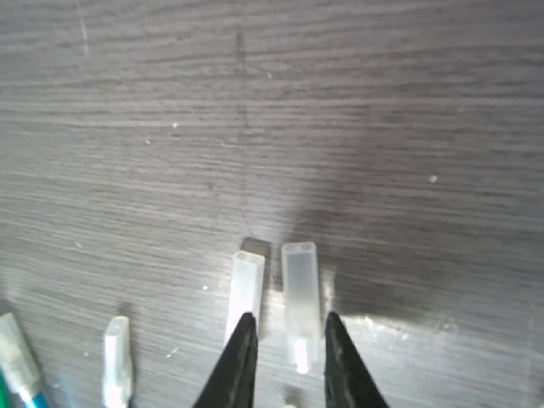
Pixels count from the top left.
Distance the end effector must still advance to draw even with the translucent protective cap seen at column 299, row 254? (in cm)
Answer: 1.4 cm.
